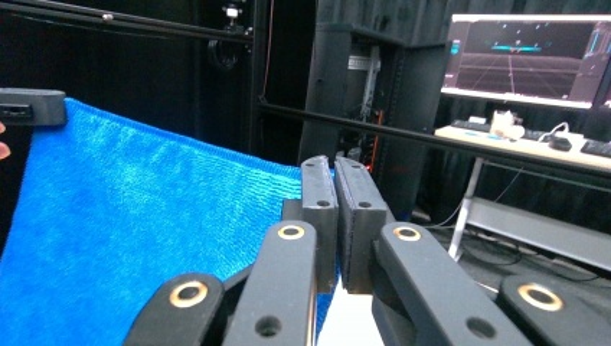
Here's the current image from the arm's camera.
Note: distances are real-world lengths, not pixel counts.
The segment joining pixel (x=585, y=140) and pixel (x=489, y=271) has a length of 77cm.
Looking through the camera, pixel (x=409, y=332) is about 6cm away.
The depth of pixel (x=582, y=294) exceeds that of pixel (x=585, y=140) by 30cm.
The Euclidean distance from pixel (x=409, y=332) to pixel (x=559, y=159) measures 115cm.
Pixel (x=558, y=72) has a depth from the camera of 128cm.
